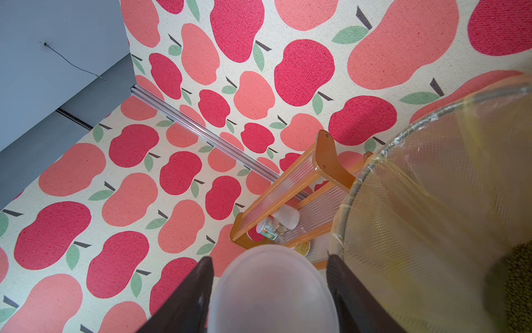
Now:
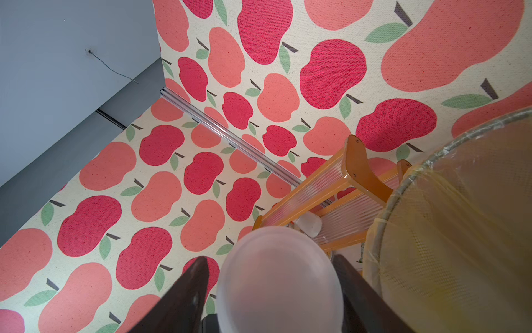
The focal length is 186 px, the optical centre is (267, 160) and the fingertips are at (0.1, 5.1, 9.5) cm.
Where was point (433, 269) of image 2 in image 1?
[389, 245]
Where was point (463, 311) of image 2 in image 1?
[413, 279]
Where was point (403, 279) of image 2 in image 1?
[364, 256]
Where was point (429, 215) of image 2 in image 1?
[386, 198]
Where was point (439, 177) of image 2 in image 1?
[392, 165]
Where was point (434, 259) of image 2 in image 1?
[390, 237]
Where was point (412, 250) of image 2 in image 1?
[372, 231]
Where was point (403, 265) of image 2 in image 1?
[364, 244]
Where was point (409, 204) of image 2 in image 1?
[369, 190]
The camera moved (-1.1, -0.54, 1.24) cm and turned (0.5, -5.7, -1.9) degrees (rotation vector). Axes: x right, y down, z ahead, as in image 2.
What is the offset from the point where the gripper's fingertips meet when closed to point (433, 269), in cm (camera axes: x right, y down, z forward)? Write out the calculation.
In image 1: (389, 245)
Lens distortion: small
Without the rotation = (389, 245) rotated by (-0.5, 5.7, 1.9) degrees = (415, 258)
Disparity in x = 415 - 433 = -18 px
Pixels from centre = 415 - 267 = 148 px
Depth = (focal length * move right - pixels from centre * move ahead) / disparity = (186 * (-1.1) - 148 * 1.24) / (-18) = (-204.6 - 183.52) / (-18) = -388.12 / (-18) = 21.6 cm
Right of the camera ~ 19.3 cm
Down from the camera ~ 11.8 cm
From the fingertips = (right, down, depth) - fingertips = (19.3, 11.8, 21.6) - (0.1, 5.1, 9.5) = (19.2, 6.7, 12.1) cm
Between the fingers? no
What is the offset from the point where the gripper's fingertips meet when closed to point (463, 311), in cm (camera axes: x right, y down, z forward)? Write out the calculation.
In image 1: (413, 279)
Lens distortion: small
Without the rotation = (413, 279) rotated by (-0.5, 5.7, 1.9) degrees = (442, 298)
Disparity in x = 442 - 463 = -21 px
Pixels from centre = 442 - 267 = 175 px
Depth = (focal length * move right - pixels from centre * move ahead) / disparity = (186 * (-1.1) - 175 * 1.24) / (-21) = (-204.6 - 217) / (-21) = -421.6 / (-21) = 20.1 cm
Right of the camera ~ 21.2 cm
Down from the camera ~ 15.2 cm
From the fingertips = (right, down, depth) - fingertips = (21.2, 15.2, 20.1) - (0.1, 5.1, 9.5) = (21.1, 10.1, 10.6) cm
Between the fingers? no
